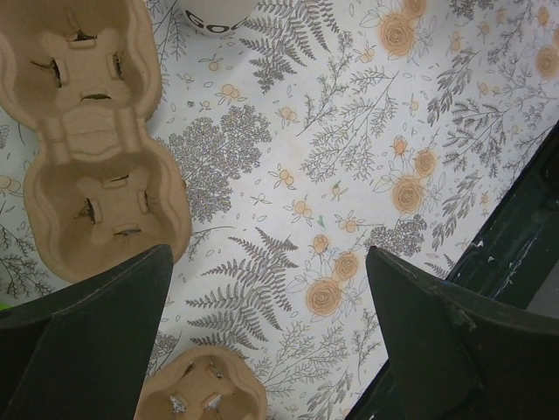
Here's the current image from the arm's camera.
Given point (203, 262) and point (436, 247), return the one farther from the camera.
point (436, 247)

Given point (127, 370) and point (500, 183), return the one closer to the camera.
point (127, 370)

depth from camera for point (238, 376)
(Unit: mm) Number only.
296

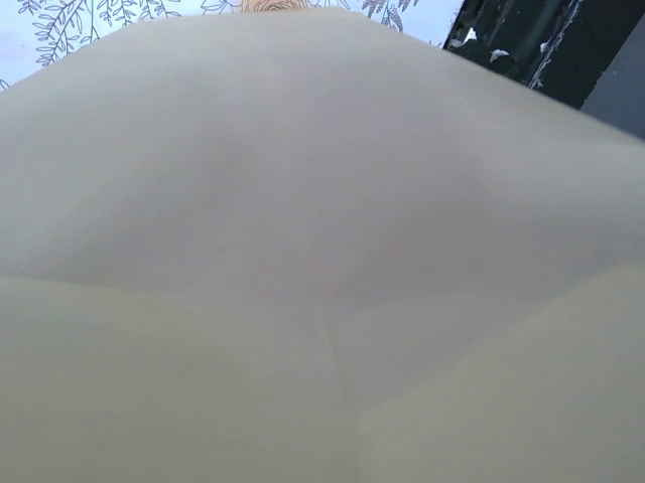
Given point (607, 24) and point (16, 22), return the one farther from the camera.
point (607, 24)

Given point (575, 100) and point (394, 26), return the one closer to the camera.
point (394, 26)

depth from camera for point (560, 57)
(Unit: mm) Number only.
273

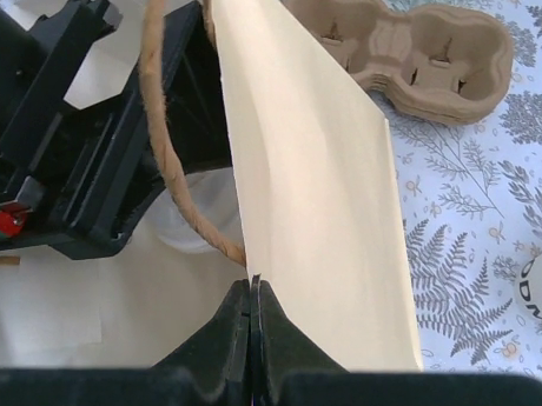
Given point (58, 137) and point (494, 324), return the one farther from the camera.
point (494, 324)

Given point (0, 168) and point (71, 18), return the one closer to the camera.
point (0, 168)

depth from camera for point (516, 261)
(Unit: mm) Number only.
433

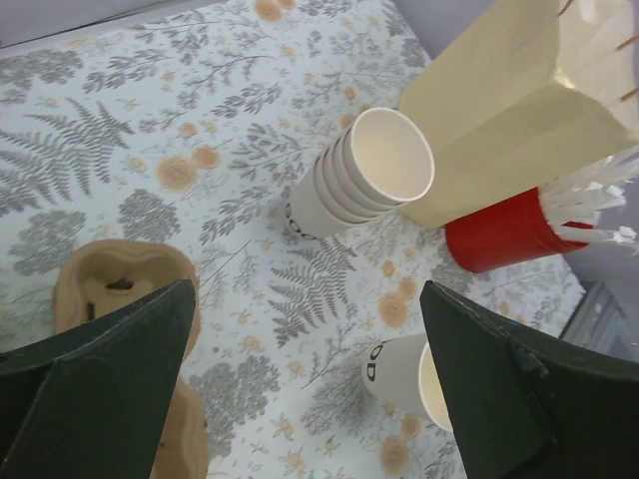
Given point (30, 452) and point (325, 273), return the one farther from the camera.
point (325, 273)

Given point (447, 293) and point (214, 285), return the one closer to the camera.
point (447, 293)

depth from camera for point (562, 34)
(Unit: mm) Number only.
331

